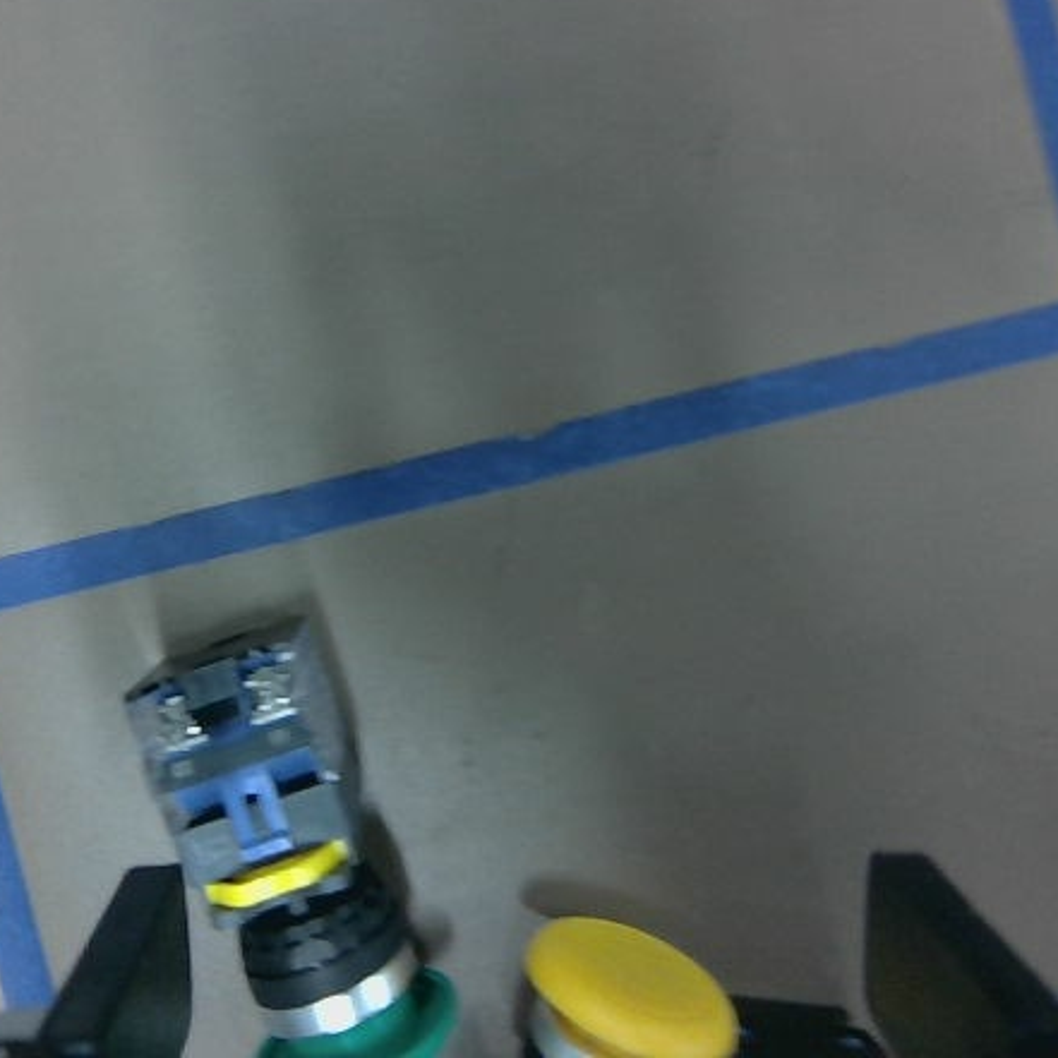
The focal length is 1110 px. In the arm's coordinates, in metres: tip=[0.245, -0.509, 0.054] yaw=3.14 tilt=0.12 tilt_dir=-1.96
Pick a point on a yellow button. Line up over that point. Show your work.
Yellow button: at (634, 999)
Where the gripper would land: (483, 777)
Offset right in the picture: about 0.023 m
Offset up in the picture: about -0.032 m
Picture right, in the arm's axes = (cos(yaw), sin(yaw)) = (cos(3.14), sin(3.14)) = (-1.000, 0.002)
Picture up, in the arm's axes = (-sin(yaw), cos(yaw)) = (-0.002, -1.000)
Move = offset right * picture right + offset up * picture up = 0.023 * (-1.000, 0.002) + (-0.032) * (-0.002, -1.000) = (-0.023, 0.032) m
Goal = tip + move = (0.245, -0.509) + (-0.023, 0.032) = (0.222, -0.477) m
Distance to move = sqrt((-0.023)^2 + 0.032^2) = 0.039 m
Lined up already (within 0.02 m)? 0.039 >= 0.02, so no
